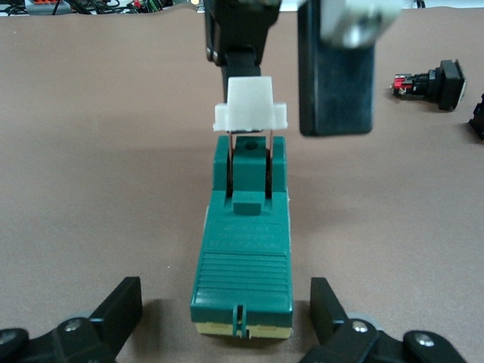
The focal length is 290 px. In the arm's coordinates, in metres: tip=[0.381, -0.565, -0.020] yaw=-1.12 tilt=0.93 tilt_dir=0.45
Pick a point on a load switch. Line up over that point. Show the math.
Load switch: at (246, 249)
Going straight down, the gripper lands at: (225, 295)
Error right in the image ≈ 0.013 m
Error up in the image ≈ 0.001 m
Image right, in the arm's axes = (cos(yaw), sin(yaw)) = (cos(-1.12), sin(-1.12)) = (0.436, -0.900)
Image up, in the arm's axes = (-sin(yaw), cos(yaw)) = (0.900, 0.436)
Move = error right * image right + error up * image up = 0.013 * (0.436, -0.900) + 0.001 * (0.900, 0.436) = (0.007, -0.011) m
Goal = tip + move = (0.381, -0.565) + (0.007, -0.011) = (0.388, -0.576) m
Distance to move = sqrt(0.007^2 + (-0.011)^2) = 0.013 m
Lined up before moving (within 0.02 m)? 0.013 < 0.02, so yes
